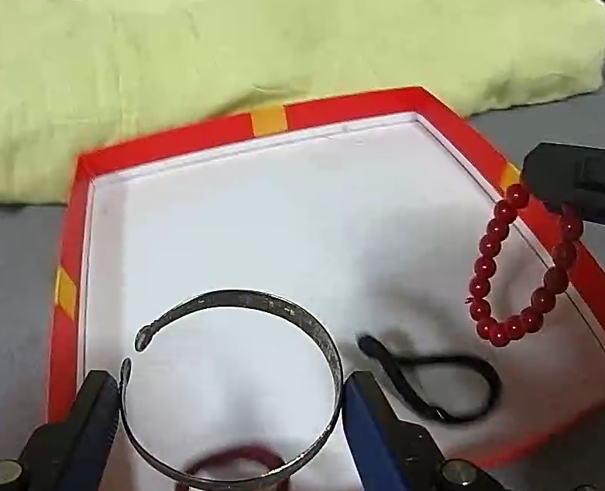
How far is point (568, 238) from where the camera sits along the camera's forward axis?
0.140 meters

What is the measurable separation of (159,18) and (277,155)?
0.508 ft

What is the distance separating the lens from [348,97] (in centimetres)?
34.0

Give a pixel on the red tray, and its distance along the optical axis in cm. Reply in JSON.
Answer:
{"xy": [164, 140], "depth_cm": 31.8}

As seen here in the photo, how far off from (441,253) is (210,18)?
252 millimetres

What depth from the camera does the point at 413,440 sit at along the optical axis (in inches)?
3.51

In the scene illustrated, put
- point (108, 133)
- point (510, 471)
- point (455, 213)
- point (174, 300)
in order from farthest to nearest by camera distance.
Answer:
point (108, 133), point (455, 213), point (174, 300), point (510, 471)

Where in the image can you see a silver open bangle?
(331,358)

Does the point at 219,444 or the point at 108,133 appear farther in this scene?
the point at 108,133

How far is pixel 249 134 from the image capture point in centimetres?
33.4

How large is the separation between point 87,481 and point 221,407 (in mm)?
119

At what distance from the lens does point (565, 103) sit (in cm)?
41.5

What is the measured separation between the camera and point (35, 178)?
295mm

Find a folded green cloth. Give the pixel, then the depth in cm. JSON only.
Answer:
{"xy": [149, 77], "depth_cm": 30.8}

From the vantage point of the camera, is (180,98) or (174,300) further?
(180,98)

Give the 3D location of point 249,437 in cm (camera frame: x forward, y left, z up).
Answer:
(18.7, 2.0, -8.0)

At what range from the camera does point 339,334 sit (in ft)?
0.725

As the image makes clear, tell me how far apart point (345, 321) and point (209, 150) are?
0.171 metres

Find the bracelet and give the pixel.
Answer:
[510, 327]

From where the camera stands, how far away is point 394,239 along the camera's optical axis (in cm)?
26.5

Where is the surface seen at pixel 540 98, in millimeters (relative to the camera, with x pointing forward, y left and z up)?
(401, -233, 139)
